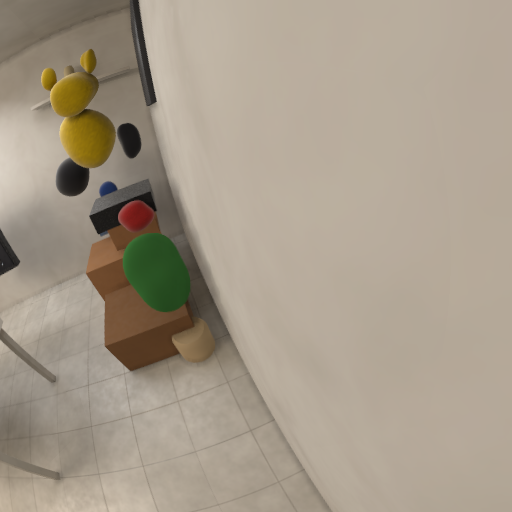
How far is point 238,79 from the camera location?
175 millimetres

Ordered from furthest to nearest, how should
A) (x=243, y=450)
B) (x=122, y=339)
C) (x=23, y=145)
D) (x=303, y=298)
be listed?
(x=23, y=145) > (x=122, y=339) > (x=243, y=450) > (x=303, y=298)

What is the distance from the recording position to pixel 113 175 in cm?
212.1

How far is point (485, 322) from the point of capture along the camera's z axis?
0.063m

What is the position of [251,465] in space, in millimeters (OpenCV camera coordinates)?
(-24, 1116, 991)

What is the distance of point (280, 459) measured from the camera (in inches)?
39.54

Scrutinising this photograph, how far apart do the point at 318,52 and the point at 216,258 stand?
0.681m

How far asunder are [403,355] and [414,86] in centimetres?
13.1

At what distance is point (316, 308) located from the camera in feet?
0.679

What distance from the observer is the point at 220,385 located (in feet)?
4.600

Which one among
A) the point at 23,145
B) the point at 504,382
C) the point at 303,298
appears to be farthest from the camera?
the point at 23,145

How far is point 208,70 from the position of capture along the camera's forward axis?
0.227m

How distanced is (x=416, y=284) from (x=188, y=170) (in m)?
0.671

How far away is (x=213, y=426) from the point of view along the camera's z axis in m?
1.190

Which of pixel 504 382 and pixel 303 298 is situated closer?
pixel 504 382

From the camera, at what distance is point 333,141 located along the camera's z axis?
4.44 inches

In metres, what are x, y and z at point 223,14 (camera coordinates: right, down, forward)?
(-0.028, -0.210, 0.142)

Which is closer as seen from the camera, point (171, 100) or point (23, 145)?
point (171, 100)

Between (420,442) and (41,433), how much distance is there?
7.552 feet

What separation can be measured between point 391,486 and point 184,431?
1400mm

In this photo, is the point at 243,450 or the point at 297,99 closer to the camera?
the point at 297,99

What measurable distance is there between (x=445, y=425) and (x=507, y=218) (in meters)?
0.118

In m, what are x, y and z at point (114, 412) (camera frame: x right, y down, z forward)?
(-0.951, 1.052, 1.245)
